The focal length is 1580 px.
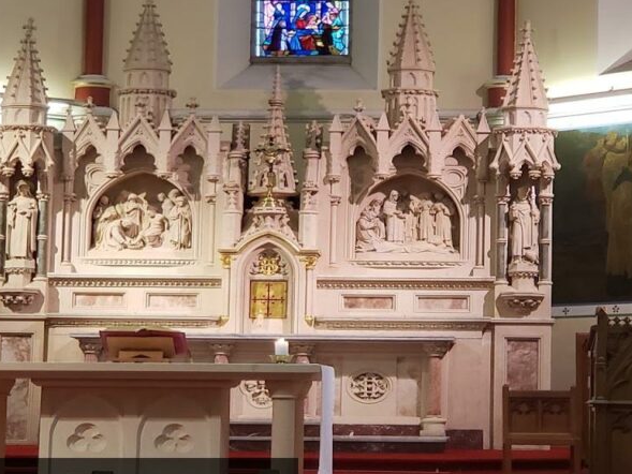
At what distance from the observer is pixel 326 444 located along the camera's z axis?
12283 millimetres

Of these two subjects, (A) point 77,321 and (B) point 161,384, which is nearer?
(B) point 161,384

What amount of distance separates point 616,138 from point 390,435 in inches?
190

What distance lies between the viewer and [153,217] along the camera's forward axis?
17.0m

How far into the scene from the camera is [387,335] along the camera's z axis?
16.1 m

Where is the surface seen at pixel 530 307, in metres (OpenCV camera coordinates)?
(2.20, 0.72, 16.17)

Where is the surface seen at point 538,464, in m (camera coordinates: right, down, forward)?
(2.05, 2.11, 14.59)

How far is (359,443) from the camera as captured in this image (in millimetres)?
15515

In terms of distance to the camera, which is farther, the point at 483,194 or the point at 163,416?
the point at 483,194

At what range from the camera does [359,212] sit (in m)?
16.7

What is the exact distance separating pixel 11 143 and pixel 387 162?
13.0ft

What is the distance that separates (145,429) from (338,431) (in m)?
4.46

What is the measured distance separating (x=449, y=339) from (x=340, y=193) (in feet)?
6.49

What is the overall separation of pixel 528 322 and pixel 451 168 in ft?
6.03

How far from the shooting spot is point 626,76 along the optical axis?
18304 mm

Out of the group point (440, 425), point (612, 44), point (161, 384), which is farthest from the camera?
point (612, 44)

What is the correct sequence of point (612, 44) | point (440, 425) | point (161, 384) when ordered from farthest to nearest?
1. point (612, 44)
2. point (440, 425)
3. point (161, 384)

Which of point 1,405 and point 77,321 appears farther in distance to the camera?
point 77,321

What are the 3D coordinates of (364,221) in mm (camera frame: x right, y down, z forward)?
(511, -165, 16698)

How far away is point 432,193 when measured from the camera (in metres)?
16.7

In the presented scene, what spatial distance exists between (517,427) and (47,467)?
14.7ft

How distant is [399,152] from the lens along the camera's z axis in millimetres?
16584

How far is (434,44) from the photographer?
19.2m
